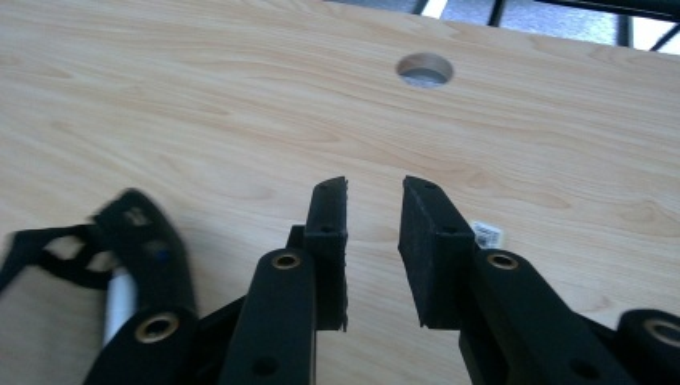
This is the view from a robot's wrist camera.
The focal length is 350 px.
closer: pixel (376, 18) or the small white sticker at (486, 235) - the small white sticker at (486, 235)
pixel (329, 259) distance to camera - 0.077 meters
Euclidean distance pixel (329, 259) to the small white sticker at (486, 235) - 0.151 meters
